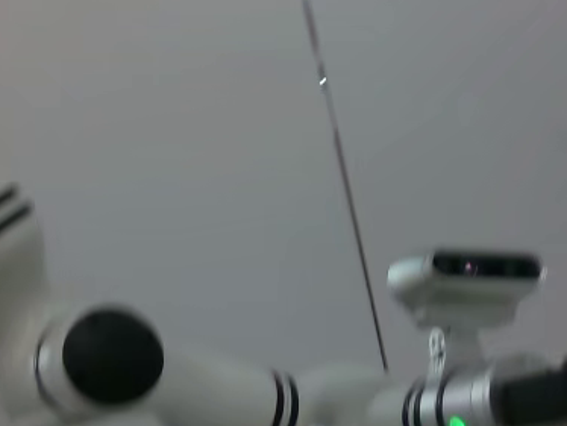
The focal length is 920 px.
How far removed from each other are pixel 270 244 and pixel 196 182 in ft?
0.321

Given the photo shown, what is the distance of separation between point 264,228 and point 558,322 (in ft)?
1.019

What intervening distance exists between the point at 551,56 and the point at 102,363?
0.637 meters

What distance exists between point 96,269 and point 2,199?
401 mm

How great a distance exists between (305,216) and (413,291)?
0.406 m

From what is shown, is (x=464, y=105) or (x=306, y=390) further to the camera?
(x=464, y=105)

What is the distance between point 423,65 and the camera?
3.109 ft

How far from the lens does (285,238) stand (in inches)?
36.35

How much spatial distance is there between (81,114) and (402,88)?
32.9 centimetres

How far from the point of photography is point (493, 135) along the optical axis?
0.944 m

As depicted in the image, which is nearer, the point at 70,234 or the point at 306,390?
the point at 306,390

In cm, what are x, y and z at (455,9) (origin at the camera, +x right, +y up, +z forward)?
(18.0, 21.3, 95.6)

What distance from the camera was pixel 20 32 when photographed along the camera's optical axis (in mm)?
932

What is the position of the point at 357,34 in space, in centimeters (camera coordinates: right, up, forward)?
(7.6, 18.6, 94.8)

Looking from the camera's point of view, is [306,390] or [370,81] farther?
[370,81]

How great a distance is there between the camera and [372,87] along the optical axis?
94.3 centimetres

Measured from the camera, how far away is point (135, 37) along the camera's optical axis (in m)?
0.937

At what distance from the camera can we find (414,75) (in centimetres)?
94.6

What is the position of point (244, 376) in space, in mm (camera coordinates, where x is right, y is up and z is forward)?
(-24, -102, 575)

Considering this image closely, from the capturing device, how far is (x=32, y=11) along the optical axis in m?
0.935

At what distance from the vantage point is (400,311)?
3.024ft
